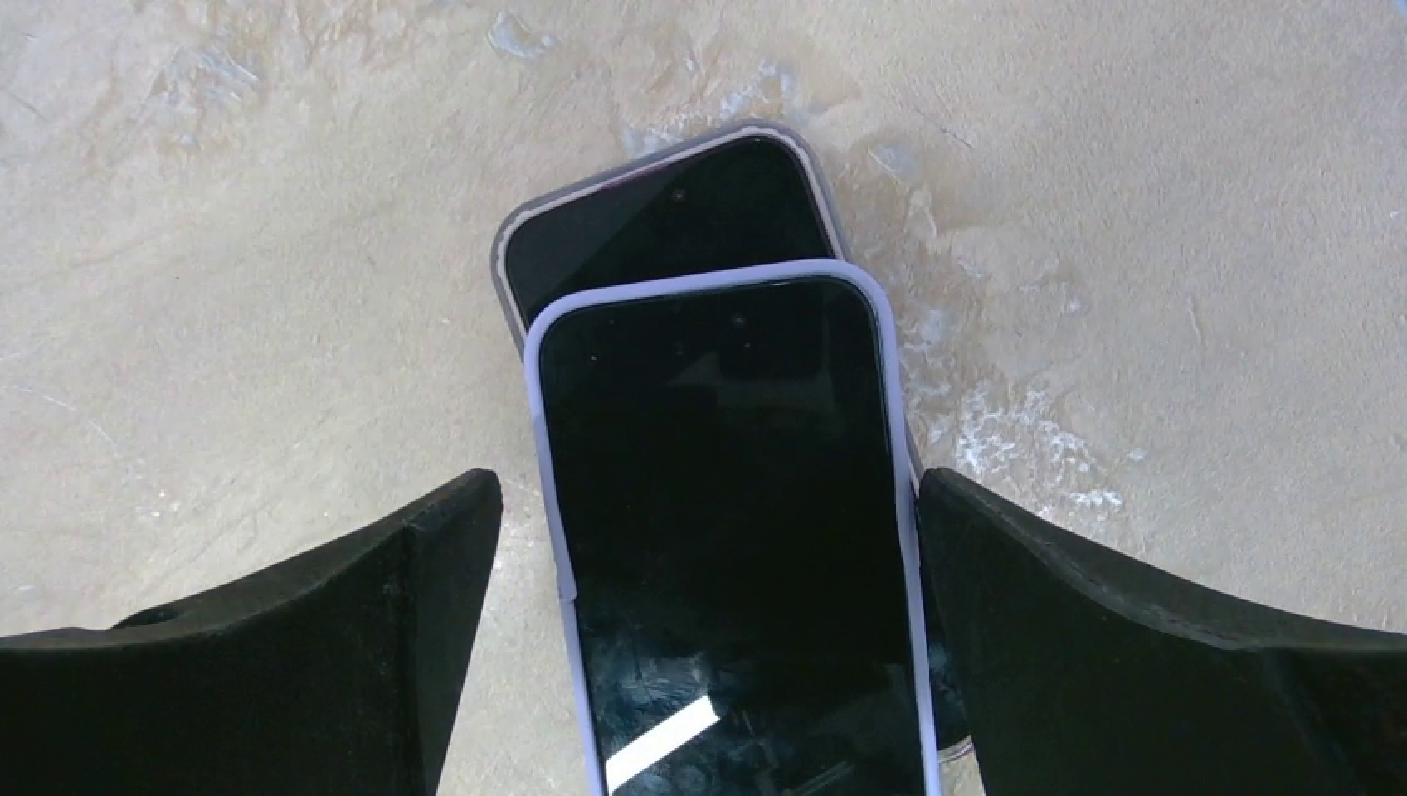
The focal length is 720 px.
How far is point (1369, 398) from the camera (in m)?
0.166
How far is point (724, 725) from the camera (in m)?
0.158
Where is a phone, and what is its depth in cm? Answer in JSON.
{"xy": [715, 377], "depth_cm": 14.7}
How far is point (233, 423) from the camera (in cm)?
17.6
